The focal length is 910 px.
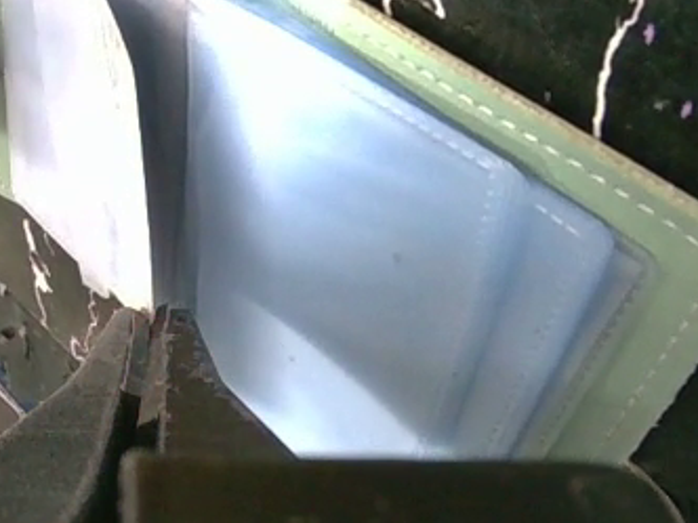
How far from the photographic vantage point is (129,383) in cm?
10.4

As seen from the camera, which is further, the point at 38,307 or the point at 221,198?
the point at 38,307

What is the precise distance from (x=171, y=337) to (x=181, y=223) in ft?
0.15

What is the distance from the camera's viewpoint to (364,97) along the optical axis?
0.12 m

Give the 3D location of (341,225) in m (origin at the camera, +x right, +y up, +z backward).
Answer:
(-0.002, 0.005, -0.135)

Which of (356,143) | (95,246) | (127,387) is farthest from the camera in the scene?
(95,246)

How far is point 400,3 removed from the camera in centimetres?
11.9

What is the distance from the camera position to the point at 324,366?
154 mm

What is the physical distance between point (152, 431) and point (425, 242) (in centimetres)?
5.0

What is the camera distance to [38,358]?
0.31m

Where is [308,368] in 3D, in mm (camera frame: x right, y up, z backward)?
(-8, -18, -158)

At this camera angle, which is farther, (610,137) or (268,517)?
(610,137)

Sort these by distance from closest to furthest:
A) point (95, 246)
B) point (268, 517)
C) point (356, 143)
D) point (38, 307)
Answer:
point (268, 517), point (356, 143), point (95, 246), point (38, 307)

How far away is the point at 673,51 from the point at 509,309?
0.126 ft

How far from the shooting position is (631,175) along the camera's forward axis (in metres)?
0.10

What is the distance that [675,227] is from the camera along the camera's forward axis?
4.10 inches

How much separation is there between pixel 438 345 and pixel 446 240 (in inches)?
0.69

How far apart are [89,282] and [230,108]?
0.11m

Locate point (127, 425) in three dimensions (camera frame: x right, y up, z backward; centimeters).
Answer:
(-2.3, -1.7, -9.2)

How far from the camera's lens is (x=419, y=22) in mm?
119

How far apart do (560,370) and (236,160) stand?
5.8 cm

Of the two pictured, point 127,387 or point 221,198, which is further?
point 221,198

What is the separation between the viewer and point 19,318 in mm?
306
